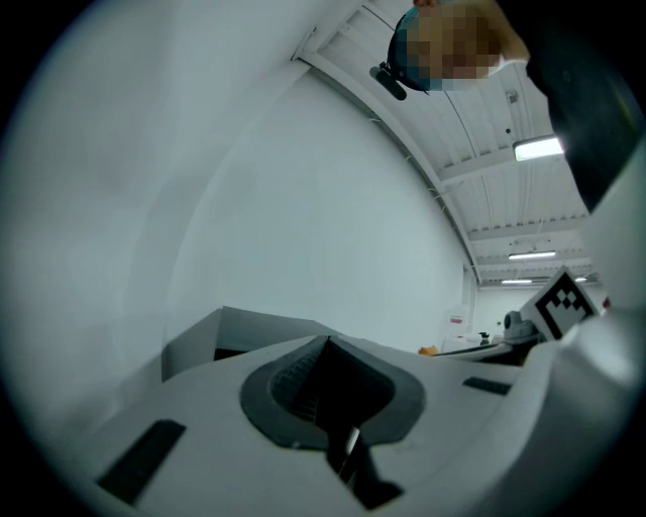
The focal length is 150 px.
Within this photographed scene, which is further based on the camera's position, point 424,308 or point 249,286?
point 424,308

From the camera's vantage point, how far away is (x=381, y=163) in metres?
1.133

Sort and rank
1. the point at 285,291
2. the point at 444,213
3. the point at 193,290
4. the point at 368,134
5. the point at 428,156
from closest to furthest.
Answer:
the point at 193,290 → the point at 285,291 → the point at 368,134 → the point at 428,156 → the point at 444,213

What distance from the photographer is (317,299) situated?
0.623 metres

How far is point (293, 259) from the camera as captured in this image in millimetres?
581

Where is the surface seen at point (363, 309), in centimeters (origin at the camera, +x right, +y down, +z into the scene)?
(22.1, 27.9, 78.9)

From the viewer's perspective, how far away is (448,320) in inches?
73.04

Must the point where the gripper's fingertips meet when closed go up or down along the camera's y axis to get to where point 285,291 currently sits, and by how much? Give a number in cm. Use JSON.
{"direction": "down", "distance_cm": 6.8}

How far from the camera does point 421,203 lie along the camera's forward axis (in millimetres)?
1525

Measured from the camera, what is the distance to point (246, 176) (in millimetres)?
506

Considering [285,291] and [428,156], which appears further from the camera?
[428,156]

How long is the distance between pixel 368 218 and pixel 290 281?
63.3 cm

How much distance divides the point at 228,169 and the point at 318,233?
1.468 ft

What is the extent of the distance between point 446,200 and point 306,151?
7.895ft

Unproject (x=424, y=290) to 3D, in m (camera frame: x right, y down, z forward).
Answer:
(0.969, 0.307, 1.288)

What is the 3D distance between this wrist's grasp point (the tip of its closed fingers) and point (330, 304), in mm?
572

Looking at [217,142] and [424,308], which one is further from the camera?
[424,308]

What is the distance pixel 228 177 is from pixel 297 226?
12.78 inches

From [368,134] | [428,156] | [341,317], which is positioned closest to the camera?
[341,317]

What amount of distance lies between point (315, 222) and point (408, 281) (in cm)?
90.5

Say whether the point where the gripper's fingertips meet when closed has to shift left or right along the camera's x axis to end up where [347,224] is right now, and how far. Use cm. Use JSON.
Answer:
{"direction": "right", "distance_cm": 12.2}

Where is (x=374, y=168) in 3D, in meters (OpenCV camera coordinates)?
(0.407, -0.710, 1.061)

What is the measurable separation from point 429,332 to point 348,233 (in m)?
1.467

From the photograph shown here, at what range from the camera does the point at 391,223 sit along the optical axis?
1.061 m

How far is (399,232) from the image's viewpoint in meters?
1.114

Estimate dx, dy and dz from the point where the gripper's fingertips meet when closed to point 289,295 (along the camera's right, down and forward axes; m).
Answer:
(-0.134, 0.085, 0.440)

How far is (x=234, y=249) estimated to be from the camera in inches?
17.87
